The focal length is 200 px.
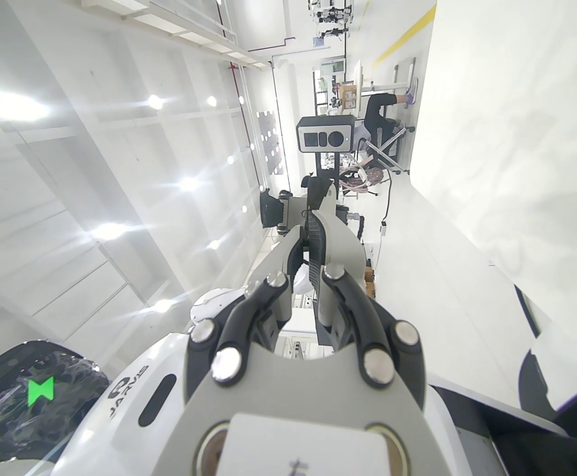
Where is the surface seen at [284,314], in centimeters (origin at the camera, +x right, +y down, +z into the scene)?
(-1.1, 4.8, 10.4)

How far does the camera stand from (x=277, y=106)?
691.8cm

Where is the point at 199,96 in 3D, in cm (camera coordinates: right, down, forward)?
(-292.9, -347.0, 552.4)

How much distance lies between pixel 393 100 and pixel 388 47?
148.2 cm

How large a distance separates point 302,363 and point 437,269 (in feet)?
6.706

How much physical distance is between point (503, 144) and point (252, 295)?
357 millimetres

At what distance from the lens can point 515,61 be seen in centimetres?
24.0

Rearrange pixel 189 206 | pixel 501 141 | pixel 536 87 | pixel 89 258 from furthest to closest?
pixel 189 206, pixel 89 258, pixel 501 141, pixel 536 87

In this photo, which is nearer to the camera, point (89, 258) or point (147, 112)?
point (89, 258)

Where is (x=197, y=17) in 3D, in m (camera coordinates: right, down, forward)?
(-2.713, -5.150, 5.036)

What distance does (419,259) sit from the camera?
2.103 metres

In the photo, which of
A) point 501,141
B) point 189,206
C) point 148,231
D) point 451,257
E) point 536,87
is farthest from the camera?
point 189,206

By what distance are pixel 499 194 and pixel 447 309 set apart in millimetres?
1660

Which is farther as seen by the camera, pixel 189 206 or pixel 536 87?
pixel 189 206

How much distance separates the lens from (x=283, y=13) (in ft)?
19.146

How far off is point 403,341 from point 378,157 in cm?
266.1

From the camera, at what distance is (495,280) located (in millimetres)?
1089

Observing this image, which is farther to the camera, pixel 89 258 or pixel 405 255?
pixel 89 258

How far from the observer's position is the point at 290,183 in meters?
8.172

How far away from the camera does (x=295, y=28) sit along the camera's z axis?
234.31 inches

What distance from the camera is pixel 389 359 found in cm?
6.3

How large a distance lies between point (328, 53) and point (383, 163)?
574.7cm

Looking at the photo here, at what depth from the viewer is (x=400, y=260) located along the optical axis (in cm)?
264.2
